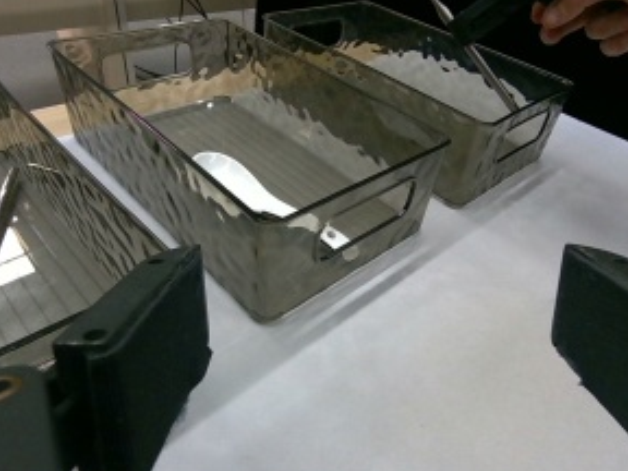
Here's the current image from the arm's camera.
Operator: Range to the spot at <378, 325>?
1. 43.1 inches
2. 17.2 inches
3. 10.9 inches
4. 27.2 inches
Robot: 3
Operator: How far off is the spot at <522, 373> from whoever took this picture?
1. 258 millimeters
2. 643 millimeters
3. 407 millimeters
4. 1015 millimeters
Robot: 1
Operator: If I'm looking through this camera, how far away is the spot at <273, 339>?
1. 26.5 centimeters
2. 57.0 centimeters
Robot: 1
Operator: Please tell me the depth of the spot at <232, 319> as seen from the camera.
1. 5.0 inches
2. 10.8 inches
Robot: 2
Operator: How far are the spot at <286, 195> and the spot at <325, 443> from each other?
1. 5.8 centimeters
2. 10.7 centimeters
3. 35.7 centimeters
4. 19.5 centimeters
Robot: 4
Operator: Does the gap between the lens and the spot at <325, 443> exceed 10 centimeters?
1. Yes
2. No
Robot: 1
